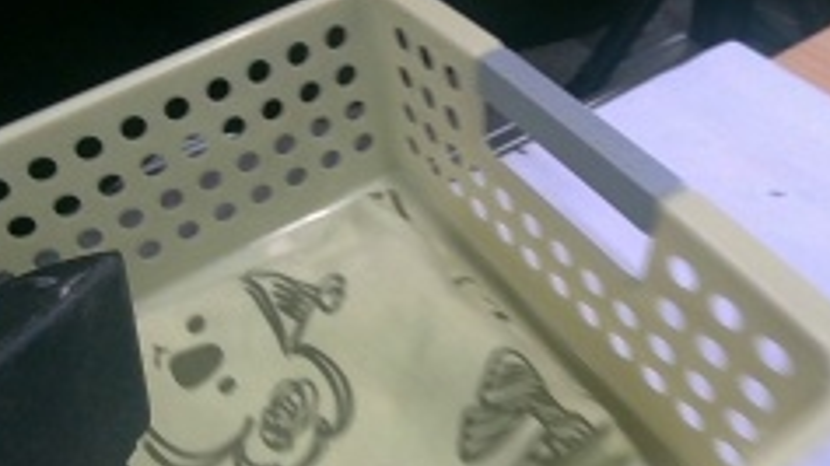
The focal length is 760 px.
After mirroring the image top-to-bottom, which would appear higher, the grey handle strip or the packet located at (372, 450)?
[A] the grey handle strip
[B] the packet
[B] the packet
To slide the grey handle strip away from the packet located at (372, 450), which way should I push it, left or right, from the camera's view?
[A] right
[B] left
[A] right
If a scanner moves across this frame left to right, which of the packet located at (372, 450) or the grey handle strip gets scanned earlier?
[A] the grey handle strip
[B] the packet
[B] the packet
